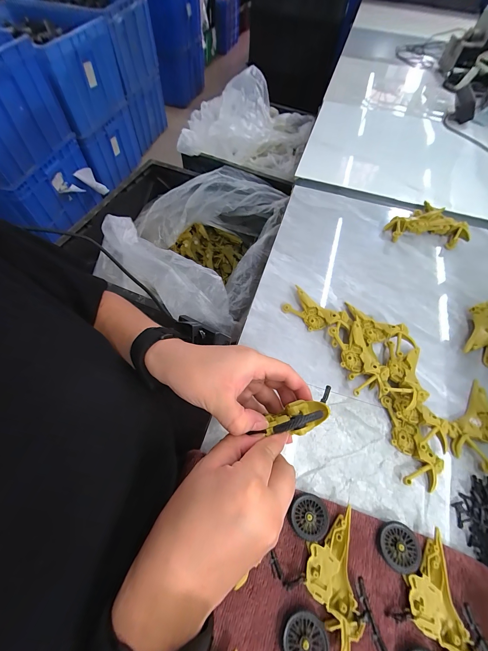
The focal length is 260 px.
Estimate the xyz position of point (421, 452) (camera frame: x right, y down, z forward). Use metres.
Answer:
(0.191, 0.137, 0.281)

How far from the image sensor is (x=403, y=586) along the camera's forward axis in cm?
23.8

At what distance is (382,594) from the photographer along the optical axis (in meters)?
0.236

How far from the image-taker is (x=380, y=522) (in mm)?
263

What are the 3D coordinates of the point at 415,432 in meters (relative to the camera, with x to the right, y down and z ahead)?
(0.199, 0.125, 0.305)

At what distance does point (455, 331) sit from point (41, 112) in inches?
65.60

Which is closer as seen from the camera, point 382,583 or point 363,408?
point 382,583

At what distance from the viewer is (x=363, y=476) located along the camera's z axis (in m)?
0.286

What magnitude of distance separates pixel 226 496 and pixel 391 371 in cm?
26.4

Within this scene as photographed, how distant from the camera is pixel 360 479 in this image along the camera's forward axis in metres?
0.285

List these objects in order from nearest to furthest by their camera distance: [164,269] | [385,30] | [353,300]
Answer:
[353,300] < [164,269] < [385,30]

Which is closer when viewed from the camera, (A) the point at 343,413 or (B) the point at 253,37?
(A) the point at 343,413

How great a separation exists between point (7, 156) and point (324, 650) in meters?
1.633

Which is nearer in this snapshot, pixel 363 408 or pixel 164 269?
pixel 363 408

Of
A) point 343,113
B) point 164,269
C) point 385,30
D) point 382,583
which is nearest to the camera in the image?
point 382,583

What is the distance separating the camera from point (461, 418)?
1.031ft

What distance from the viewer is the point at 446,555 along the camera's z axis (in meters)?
0.250

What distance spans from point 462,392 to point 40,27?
7.271 ft

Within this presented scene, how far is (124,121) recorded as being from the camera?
1544 mm

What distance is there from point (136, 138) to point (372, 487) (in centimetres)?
211.6

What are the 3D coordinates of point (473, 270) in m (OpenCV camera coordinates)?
(0.389, -0.094, 0.445)

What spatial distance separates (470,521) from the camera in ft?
0.879

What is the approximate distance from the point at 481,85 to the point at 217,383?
1.195m
